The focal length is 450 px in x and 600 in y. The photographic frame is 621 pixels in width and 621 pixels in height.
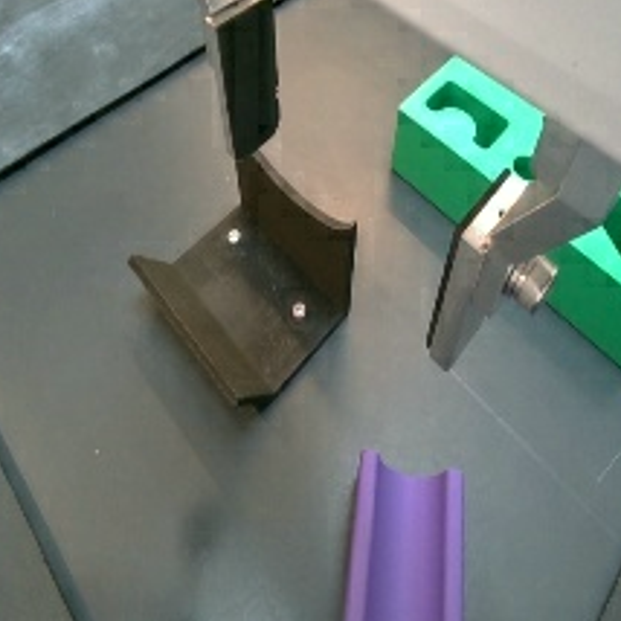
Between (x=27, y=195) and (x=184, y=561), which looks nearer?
(x=184, y=561)

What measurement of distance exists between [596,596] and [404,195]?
258 millimetres

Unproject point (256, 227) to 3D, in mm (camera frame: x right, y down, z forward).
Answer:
(-43, -50, 369)

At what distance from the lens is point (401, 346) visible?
330 mm

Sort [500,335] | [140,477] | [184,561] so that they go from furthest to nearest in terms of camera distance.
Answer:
[500,335]
[140,477]
[184,561]

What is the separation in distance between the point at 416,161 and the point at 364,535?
9.51 inches

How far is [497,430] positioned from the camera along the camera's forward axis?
0.989 ft

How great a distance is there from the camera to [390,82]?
0.467 meters

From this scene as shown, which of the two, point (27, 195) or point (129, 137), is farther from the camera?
point (129, 137)

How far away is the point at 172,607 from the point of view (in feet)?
0.842

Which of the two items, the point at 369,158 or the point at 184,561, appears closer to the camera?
the point at 184,561

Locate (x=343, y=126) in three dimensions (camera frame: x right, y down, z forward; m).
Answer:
(0.032, -0.134, 0.438)

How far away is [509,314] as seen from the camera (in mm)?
342

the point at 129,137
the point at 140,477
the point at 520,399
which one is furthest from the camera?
the point at 129,137

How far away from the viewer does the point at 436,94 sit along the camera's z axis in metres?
0.384

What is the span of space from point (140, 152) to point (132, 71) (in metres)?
0.076

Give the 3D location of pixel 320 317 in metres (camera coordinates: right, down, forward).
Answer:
(0.008, 0.004, 0.333)

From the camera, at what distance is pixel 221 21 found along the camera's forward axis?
0.471ft

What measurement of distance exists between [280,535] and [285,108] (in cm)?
30.8

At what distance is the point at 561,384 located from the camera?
0.316 m

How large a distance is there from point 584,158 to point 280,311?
26.1 cm

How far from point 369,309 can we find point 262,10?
218 mm

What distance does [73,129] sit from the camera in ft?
1.410
